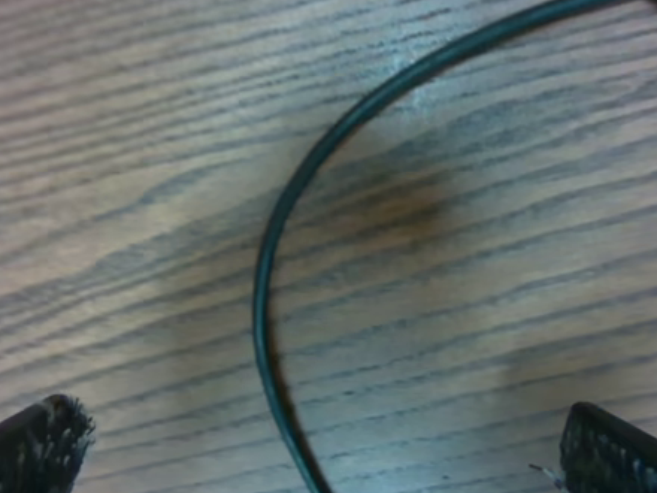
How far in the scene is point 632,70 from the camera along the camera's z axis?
0.121 metres

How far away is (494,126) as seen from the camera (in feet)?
0.413

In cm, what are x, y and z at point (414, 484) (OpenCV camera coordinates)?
(2.6, 7.1, 14.4)

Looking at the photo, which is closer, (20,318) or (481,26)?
(481,26)

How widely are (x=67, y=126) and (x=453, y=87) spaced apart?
0.108 metres

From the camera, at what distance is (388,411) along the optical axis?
5.57 inches

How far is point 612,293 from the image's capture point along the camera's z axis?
12.9 cm

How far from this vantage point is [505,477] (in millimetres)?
141

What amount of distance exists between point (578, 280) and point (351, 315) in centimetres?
6.2

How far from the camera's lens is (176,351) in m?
0.145

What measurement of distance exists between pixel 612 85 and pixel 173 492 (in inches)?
6.78

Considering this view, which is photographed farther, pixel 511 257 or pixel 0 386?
pixel 0 386

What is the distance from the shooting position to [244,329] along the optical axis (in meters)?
0.142

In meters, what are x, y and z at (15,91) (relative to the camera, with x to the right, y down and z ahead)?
(-0.089, -0.044, 0.138)

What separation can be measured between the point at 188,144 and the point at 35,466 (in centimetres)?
8.6

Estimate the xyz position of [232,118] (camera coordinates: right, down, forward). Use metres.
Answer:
(-0.026, -0.035, 0.133)

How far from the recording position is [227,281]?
0.140m

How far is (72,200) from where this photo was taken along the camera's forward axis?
141 mm

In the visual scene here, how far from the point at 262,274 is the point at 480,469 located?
0.086m

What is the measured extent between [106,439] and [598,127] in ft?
0.555
